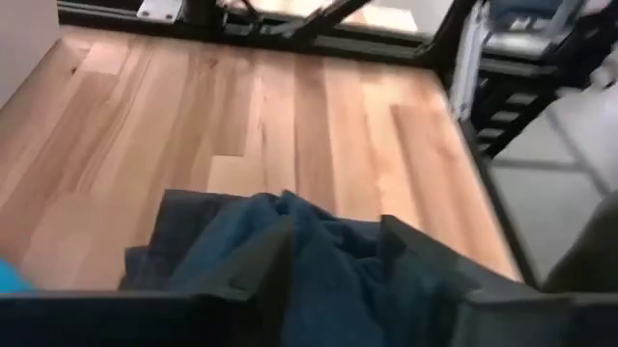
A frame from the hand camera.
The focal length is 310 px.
viewer distance to the surface at (457, 91) (millimeters) = 471
farther from camera (the surface at (455, 59) vs the surface at (25, 72)) = surface at (455, 59)
the surface at (129, 81) depth (from camera) (millimeters) = 388
the surface at (515, 131) distance to camera (millimeters) = 639
depth at the surface at (404, 102) (millimeters) = 457
the surface at (129, 81) distance from the surface at (455, 59) (millimeters) = 472
